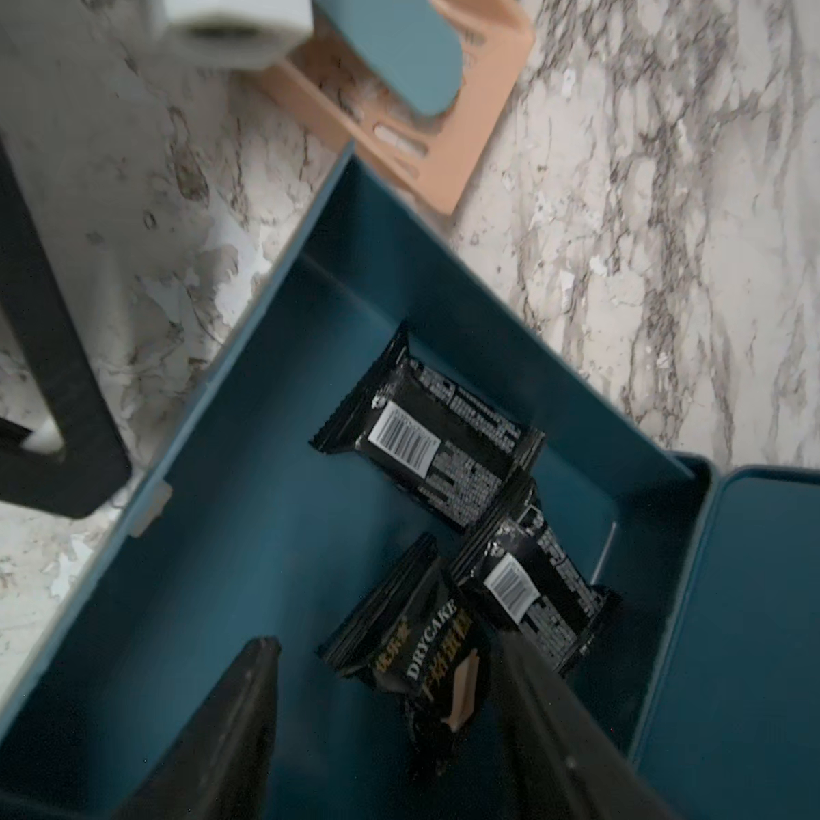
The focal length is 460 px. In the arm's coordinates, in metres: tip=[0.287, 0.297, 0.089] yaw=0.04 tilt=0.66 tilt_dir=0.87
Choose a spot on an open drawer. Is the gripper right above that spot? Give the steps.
Open drawer: at (227, 568)
Going straight down, the gripper lands at: (278, 562)
Gap right in the picture ≈ -0.017 m
Gap up in the picture ≈ 0.000 m
Picture right, in the arm's axes = (cos(yaw), sin(yaw)) = (cos(0.04), sin(0.04)) = (0.999, 0.040)
Picture up, in the arm's axes = (-sin(yaw), cos(yaw)) = (-0.040, 0.999)
Move = gap right * picture right + gap up * picture up = -0.017 * (0.999, 0.040) + 0.000 * (-0.040, 0.999) = (-0.017, -0.001) m
New position = tip + move = (0.287, 0.297) + (-0.017, -0.001) = (0.270, 0.296) m
Distance to move = sqrt((-0.017)^2 + (-0.001)^2) = 0.017 m
Lined up (within 0.02 m)? 0.017 < 0.02, so yes
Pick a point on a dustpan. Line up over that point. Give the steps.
Dustpan: at (488, 84)
Going straight down, the gripper lands at: (278, 562)
Gap right in the picture ≈ 0.074 m
Gap up in the picture ≈ 0.168 m
Picture right, in the arm's axes = (cos(yaw), sin(yaw)) = (cos(0.04), sin(0.04)) = (0.999, 0.040)
Picture up, in the arm's axes = (-sin(yaw), cos(yaw)) = (-0.040, 0.999)
Move = gap right * picture right + gap up * picture up = 0.074 * (0.999, 0.040) + 0.168 * (-0.040, 0.999) = (0.067, 0.171) m
New position = tip + move = (0.287, 0.297) + (0.067, 0.171) = (0.354, 0.468) m
Distance to move = sqrt(0.067^2 + 0.171^2) = 0.184 m
Already lined up (within 0.02 m)? 0.184 >= 0.02, so no
